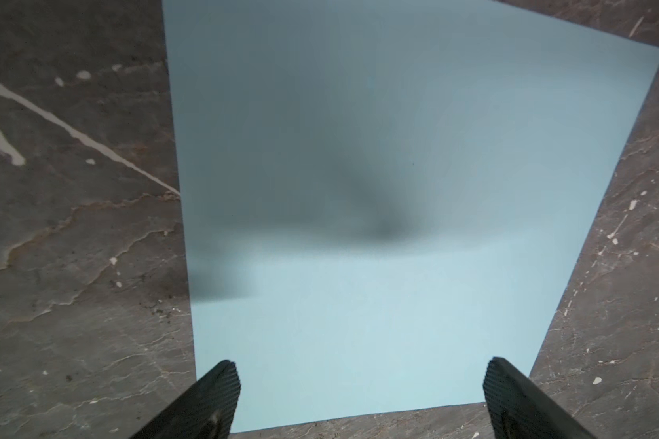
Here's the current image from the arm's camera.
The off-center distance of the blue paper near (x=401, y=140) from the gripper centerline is 1.7 cm right.
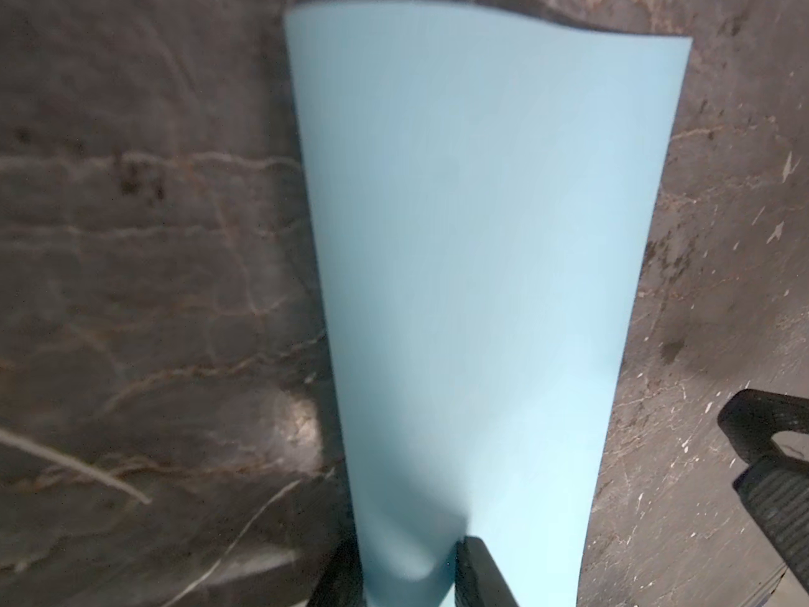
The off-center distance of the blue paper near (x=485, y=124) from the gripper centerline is 1.4 cm right.
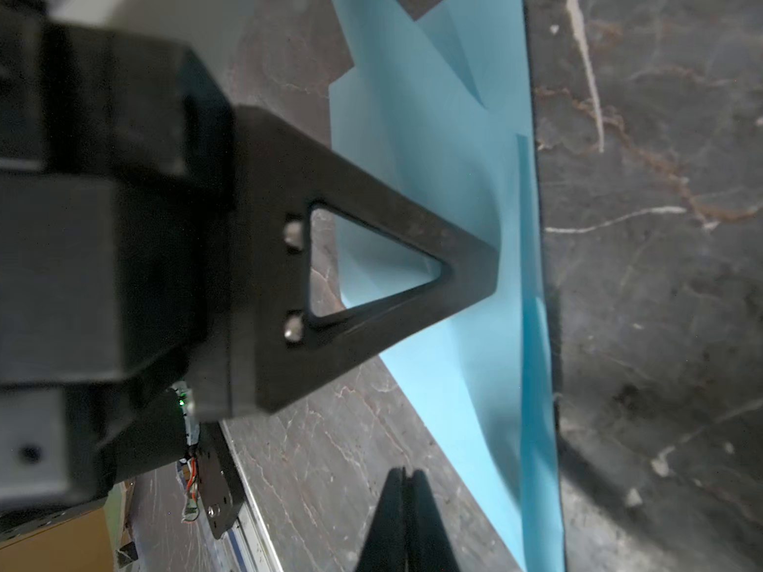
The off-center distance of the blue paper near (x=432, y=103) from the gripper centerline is 1.1 cm right.
